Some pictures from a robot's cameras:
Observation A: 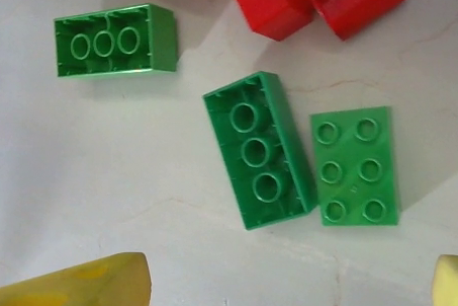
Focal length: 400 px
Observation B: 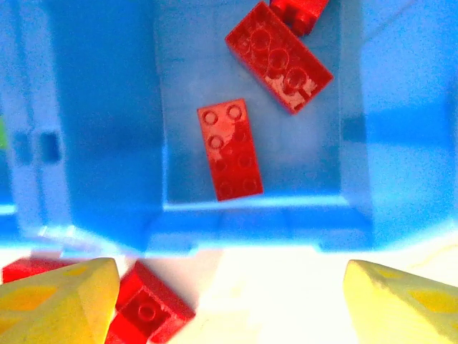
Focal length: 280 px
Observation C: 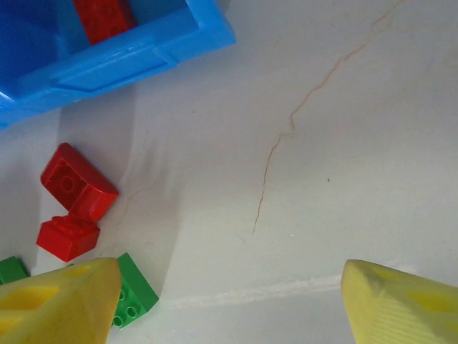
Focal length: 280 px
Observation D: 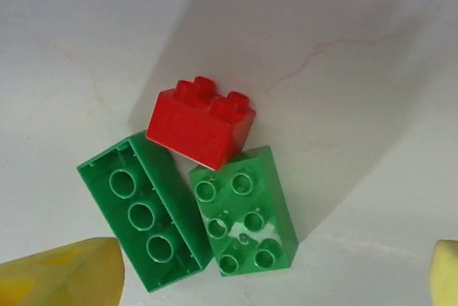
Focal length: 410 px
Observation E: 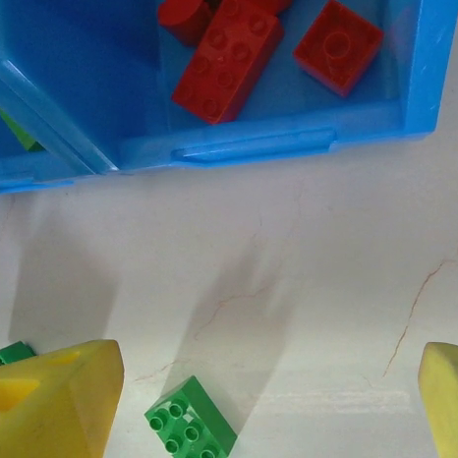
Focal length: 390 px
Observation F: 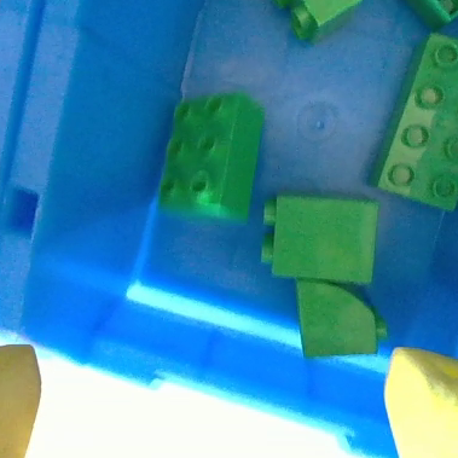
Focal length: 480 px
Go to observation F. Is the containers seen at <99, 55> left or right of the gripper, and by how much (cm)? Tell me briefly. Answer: Roughly 3 centimeters left for the containers seen at <99, 55>.
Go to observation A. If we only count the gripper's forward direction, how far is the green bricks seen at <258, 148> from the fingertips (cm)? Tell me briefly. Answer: Estimated 9 centimeters.
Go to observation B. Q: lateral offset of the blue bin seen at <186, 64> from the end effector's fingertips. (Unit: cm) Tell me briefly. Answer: Roughly 3 centimeters left for the blue bin seen at <186, 64>.
